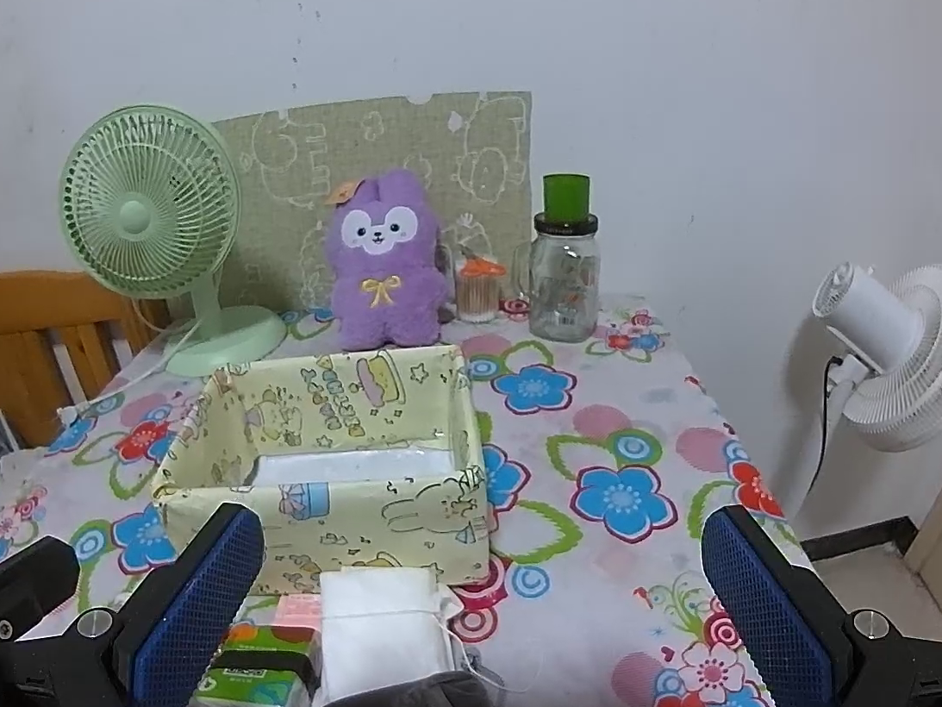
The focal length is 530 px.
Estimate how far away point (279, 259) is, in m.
0.705
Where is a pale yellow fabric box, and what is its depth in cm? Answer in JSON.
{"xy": [406, 399], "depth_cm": 40.9}
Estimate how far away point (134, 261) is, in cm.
46.6
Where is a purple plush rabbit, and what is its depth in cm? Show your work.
Pixel: (382, 240)
Opposite edges: (331, 265), (434, 254)
Size in pixels = sqrt((434 - 331)^2 + (265 - 254)^2) = 104 px
Actual size: about 12.4 cm
Distance = focal length * actual size / size in pixels = 530 * 12.4 / 104 = 63.2 cm
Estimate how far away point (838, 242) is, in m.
0.694
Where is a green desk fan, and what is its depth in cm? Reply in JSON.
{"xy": [147, 185], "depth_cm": 43.0}
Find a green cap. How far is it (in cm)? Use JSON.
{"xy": [569, 189], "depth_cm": 54.2}
